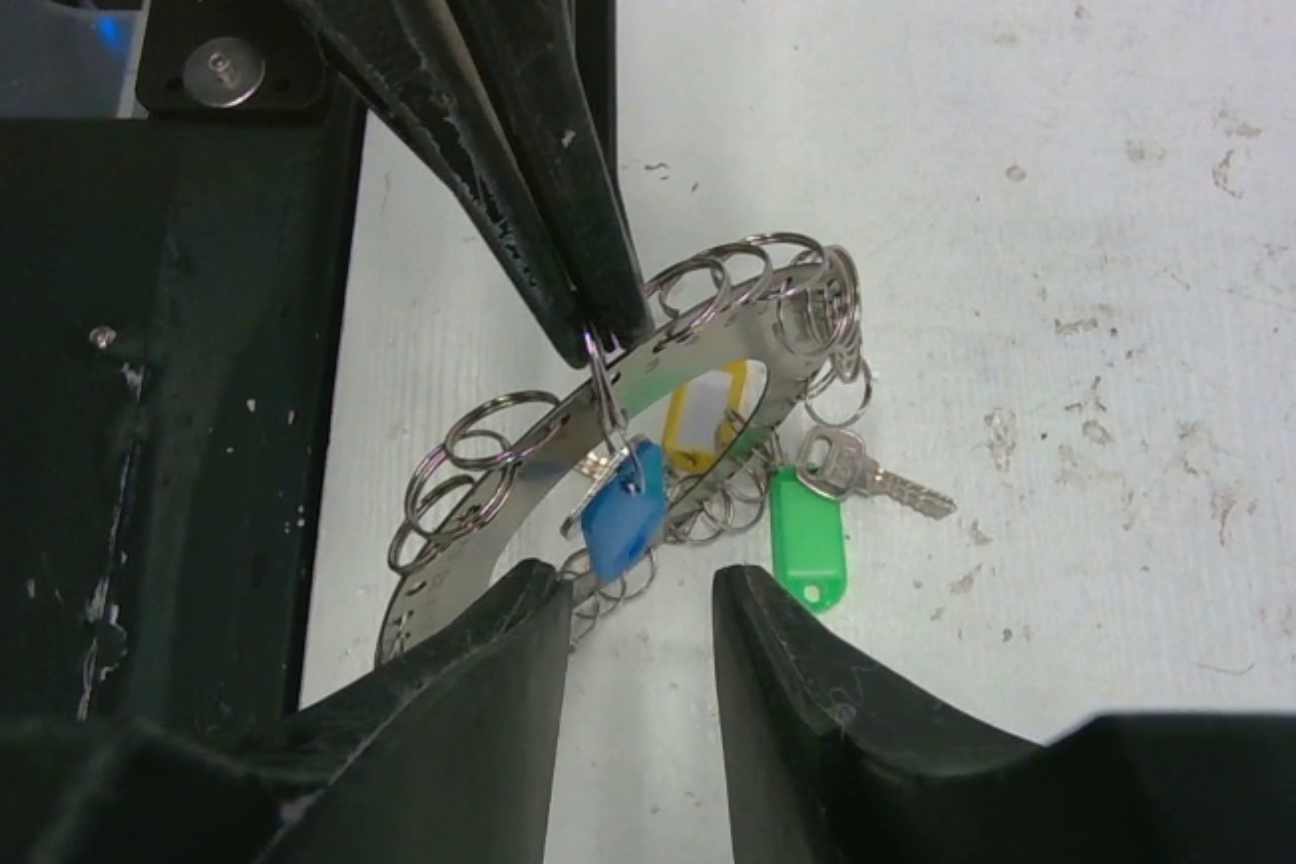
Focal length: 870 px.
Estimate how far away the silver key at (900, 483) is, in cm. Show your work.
Real span ~ 5.3 cm
Edge pixels: (802, 451), (955, 502)
Span in pixels = sqrt((955 - 802)**2 + (502 - 451)**2) = 161 px
Distance = focal length * real span / span in pixels = 870 * 5.3 / 161 = 28.6 cm
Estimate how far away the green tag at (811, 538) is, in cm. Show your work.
Real span ~ 2.3 cm
Edge pixels: (772, 542), (844, 536)
Span in pixels = sqrt((844 - 772)**2 + (542 - 536)**2) = 72 px
Distance = focal length * real span / span in pixels = 870 * 2.3 / 72 = 27.8 cm
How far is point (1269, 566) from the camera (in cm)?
27.8
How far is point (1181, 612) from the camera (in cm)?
27.4
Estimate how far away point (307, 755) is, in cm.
6.7
